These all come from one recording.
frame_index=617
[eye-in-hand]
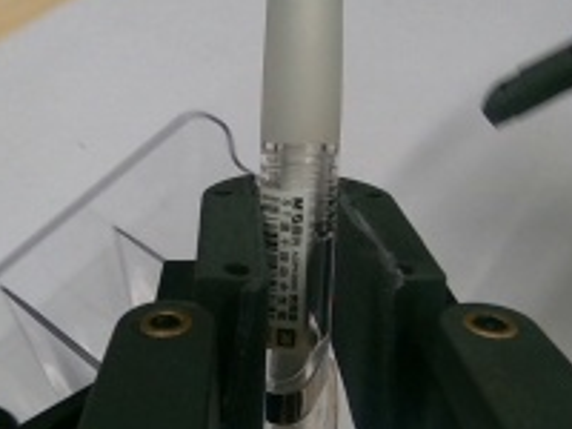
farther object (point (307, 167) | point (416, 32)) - Point (416, 32)
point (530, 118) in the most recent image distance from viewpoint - 377 millimeters
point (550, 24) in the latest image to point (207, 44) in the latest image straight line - 240 millimeters
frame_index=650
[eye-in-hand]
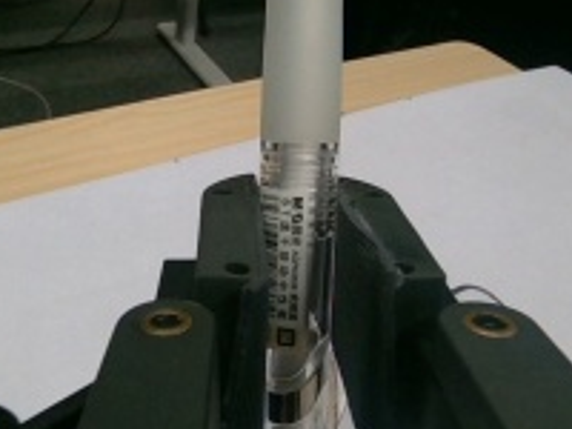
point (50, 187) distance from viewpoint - 372 millimeters
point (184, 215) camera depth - 344 millimeters
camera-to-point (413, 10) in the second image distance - 1297 millimeters
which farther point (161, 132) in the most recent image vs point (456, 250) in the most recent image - Point (161, 132) in the most recent image
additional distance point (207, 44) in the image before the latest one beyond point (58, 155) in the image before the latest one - 68 millimeters
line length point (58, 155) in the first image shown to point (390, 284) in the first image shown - 283 millimeters
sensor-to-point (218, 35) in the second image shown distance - 1869 millimeters
